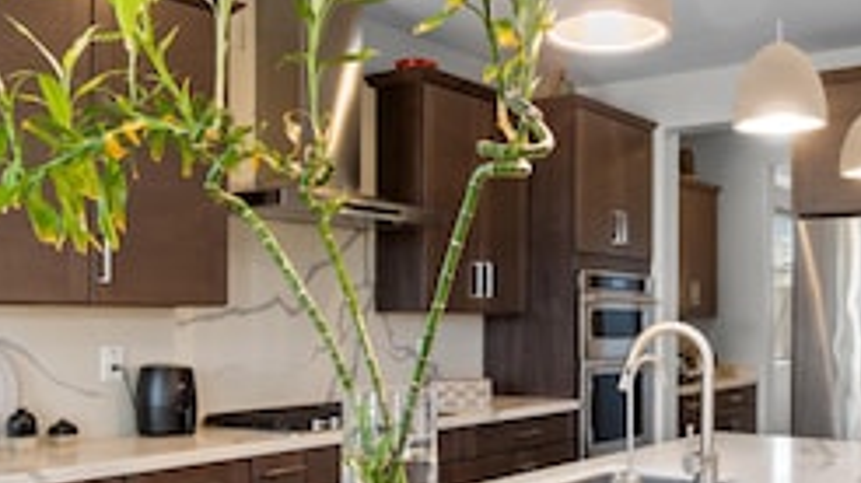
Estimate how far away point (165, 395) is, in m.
3.498
